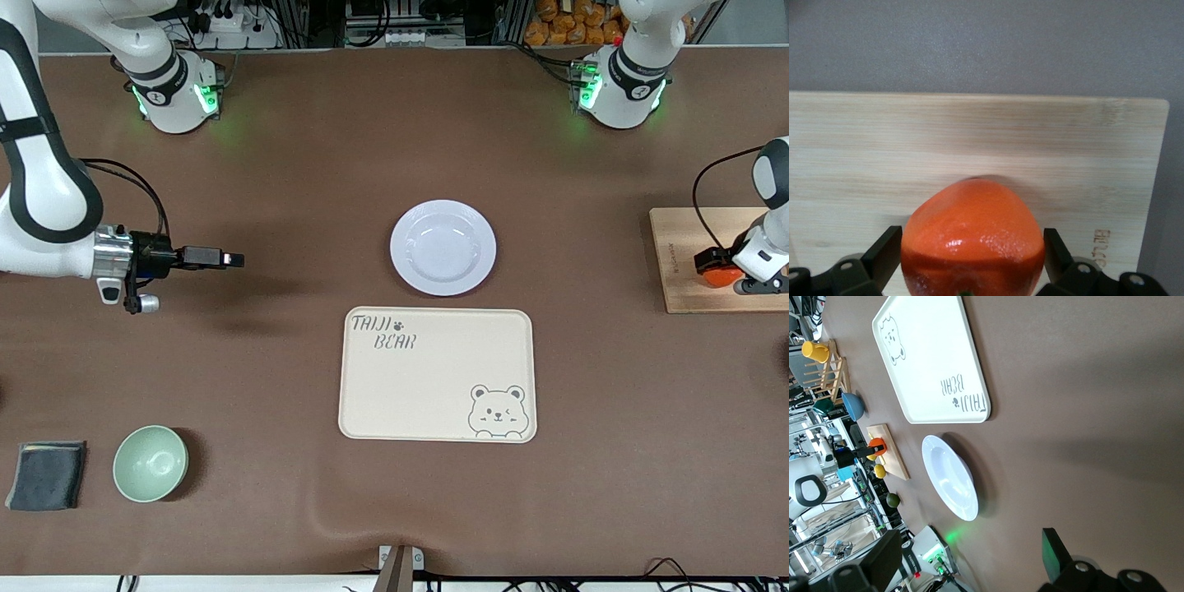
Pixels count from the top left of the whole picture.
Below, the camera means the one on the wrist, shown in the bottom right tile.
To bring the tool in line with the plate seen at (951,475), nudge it left.
